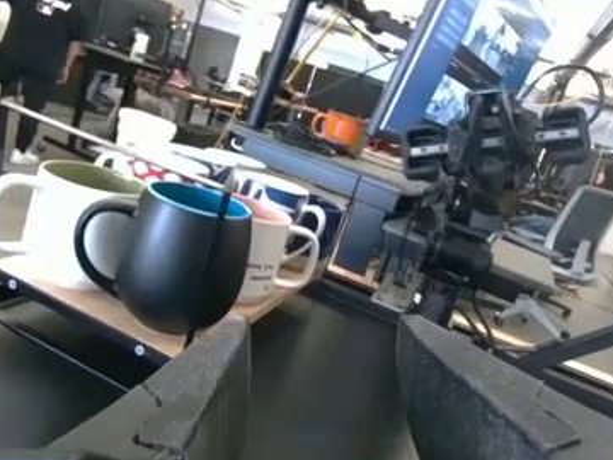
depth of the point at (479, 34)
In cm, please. 117.5
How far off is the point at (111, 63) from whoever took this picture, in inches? 160.1
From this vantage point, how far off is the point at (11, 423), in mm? 339
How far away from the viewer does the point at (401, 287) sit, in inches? 34.5
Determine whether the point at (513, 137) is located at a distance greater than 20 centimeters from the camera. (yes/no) yes
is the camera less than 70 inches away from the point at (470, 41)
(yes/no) yes
